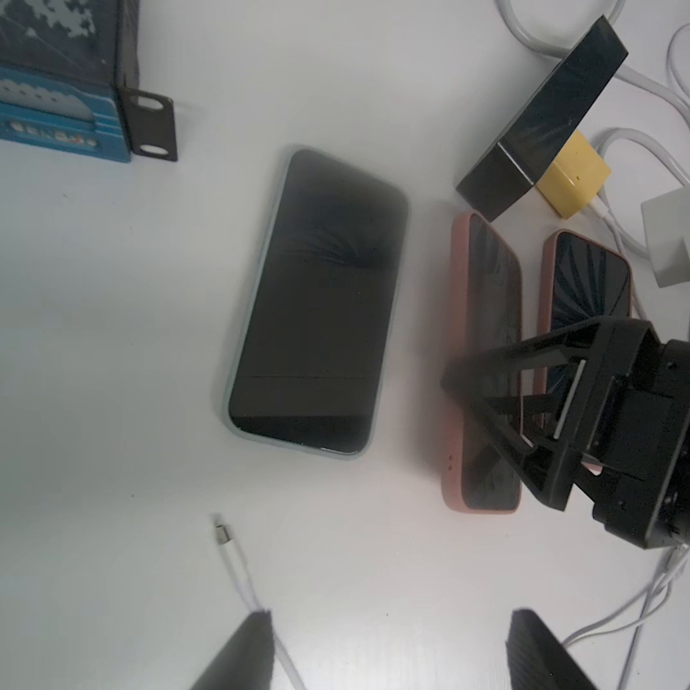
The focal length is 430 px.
1. Advance the TCP 9 in along its approach direction: would it remain short of the phone? Return a boolean.
false
2. Quick one: lateral offset from the jaws to the yellow charger, in inches?
4.8 in to the right, more or less.
3. gripper pushed 20 in where it points... still short of the yellow charger? Return a boolean.
false
4. Operator question: how far should I jog the arm left/right and up/down to center on the phone, in inches?
1.5 in to the left and 0.9 in up, roughly.
